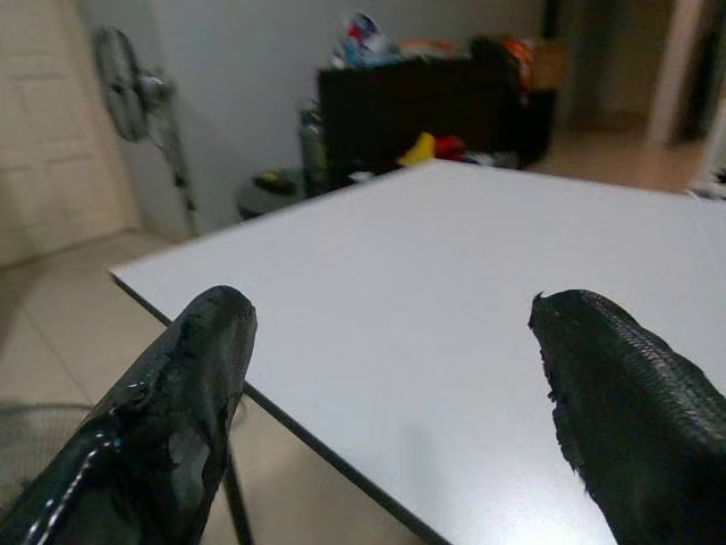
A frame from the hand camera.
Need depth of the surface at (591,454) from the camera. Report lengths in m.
0.079

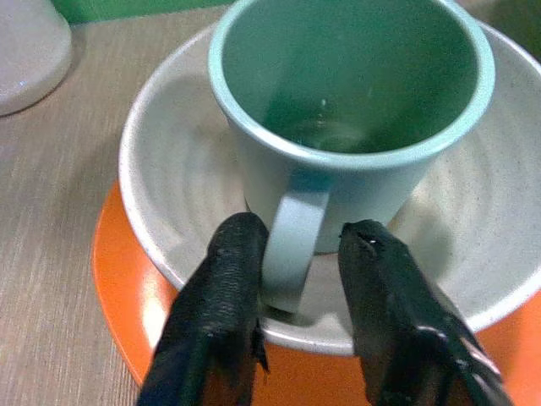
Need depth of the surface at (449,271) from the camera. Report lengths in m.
0.125

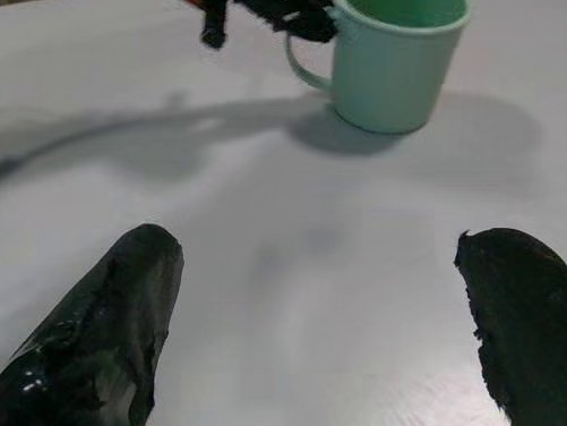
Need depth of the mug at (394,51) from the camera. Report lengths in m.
0.277

